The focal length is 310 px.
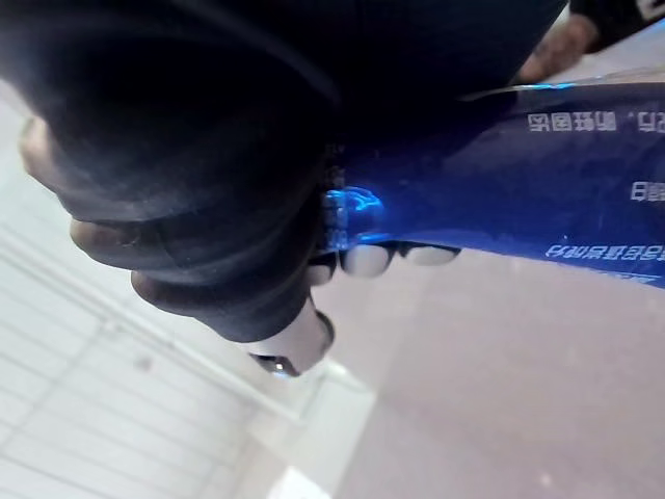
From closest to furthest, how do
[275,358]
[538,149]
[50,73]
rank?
[50,73] < [538,149] < [275,358]

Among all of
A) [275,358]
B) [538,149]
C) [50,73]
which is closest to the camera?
[50,73]

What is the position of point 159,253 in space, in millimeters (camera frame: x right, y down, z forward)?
(-36, -2, 69)

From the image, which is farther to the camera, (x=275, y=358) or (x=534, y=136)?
(x=275, y=358)

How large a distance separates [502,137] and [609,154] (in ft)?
0.080

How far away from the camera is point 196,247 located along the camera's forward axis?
0.069m

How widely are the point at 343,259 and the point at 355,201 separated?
25mm

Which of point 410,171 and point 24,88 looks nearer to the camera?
point 24,88

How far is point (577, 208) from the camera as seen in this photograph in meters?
0.079

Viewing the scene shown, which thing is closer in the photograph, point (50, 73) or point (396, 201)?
point (50, 73)

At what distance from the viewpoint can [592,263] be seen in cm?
8.0

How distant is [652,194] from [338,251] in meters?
0.079

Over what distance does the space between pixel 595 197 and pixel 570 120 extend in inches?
0.78

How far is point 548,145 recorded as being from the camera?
3.06 inches

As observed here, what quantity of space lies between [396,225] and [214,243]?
0.048 metres

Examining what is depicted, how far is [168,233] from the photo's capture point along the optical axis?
0.218 ft

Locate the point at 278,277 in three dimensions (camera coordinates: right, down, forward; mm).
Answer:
(-12, 4, 85)

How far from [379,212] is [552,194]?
4.3 cm

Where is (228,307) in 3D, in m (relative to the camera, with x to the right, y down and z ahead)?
(-0.026, 0.012, 0.085)

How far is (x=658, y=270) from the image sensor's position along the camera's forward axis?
75 millimetres

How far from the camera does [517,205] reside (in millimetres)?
82

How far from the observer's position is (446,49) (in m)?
0.070

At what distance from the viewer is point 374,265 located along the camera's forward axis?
106 millimetres
